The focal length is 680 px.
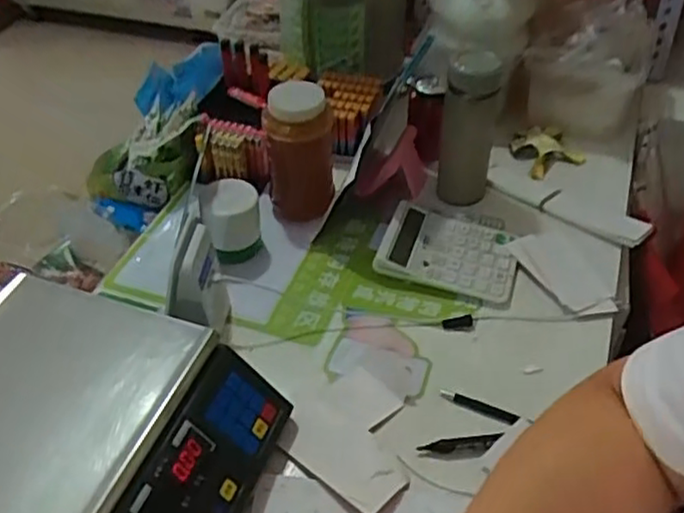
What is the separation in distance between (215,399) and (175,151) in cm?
45.8

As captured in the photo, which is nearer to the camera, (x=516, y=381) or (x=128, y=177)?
(x=516, y=381)

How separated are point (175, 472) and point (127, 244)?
423 millimetres

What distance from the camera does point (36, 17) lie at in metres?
2.475

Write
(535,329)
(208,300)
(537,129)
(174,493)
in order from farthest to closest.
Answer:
(537,129), (535,329), (208,300), (174,493)

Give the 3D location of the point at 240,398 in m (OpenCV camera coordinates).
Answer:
(-0.096, 0.134, 0.638)

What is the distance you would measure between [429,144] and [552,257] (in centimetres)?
31.7

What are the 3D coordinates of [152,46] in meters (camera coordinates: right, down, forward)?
(-0.691, -0.766, 2.455)

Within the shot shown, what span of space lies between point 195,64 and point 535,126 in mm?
531

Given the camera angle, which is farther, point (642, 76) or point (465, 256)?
point (642, 76)

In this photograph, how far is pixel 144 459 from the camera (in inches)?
21.69

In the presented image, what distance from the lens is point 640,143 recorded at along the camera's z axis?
3.786 feet

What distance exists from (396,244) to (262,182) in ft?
0.678

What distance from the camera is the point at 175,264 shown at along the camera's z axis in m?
0.685

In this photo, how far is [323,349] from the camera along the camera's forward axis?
0.757 metres

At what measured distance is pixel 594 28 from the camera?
1.044 meters

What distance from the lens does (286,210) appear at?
89.3cm

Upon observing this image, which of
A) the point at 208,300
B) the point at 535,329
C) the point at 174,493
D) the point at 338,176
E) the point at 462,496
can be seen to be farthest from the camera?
the point at 338,176

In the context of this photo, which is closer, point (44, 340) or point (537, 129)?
point (44, 340)

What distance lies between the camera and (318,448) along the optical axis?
665mm

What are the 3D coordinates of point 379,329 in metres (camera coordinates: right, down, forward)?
(0.043, 0.083, 0.781)

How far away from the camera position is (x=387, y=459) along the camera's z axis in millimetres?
656

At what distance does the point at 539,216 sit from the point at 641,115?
1.323 feet
